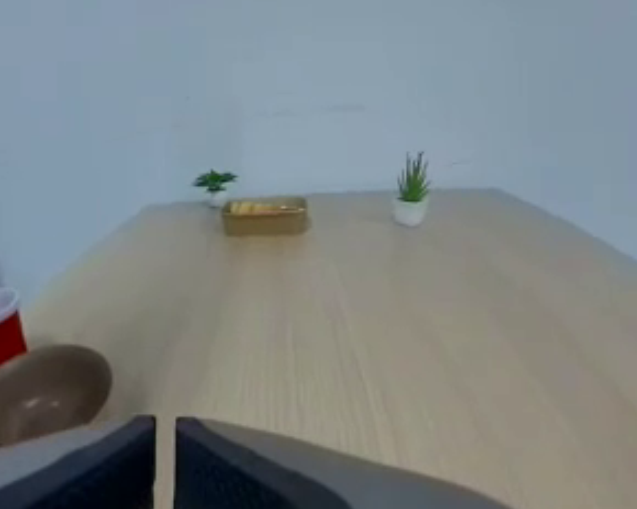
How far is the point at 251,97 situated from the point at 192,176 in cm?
27.9

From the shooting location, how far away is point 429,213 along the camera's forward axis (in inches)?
29.74

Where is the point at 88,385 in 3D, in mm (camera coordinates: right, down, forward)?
(-170, 107, 204)

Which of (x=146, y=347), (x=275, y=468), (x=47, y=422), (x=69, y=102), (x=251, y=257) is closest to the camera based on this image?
(x=275, y=468)

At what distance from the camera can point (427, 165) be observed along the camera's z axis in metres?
0.97

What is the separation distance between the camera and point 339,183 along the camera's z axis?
3.149 ft

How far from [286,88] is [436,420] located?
836mm

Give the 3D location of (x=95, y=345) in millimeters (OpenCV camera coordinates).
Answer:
(-227, 101, 288)

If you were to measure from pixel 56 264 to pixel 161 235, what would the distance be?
703mm

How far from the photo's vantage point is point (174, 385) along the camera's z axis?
25.7 centimetres

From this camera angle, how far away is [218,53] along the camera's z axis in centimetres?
79.8

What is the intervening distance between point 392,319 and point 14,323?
1.263ft

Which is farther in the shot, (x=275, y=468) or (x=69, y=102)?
(x=69, y=102)

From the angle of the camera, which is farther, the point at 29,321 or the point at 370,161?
the point at 370,161

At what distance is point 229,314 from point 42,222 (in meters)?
1.00

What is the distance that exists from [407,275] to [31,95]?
1.16 meters

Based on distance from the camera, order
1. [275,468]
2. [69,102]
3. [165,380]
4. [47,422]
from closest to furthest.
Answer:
1. [275,468]
2. [47,422]
3. [165,380]
4. [69,102]

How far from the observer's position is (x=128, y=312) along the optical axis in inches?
13.84

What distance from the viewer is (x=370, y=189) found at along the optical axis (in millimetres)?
974

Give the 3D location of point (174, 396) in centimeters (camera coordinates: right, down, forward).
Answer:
(-11.1, 12.1, 24.5)

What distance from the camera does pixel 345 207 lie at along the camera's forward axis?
807 mm

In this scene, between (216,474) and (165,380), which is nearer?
(216,474)

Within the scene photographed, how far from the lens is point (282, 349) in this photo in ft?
1.05
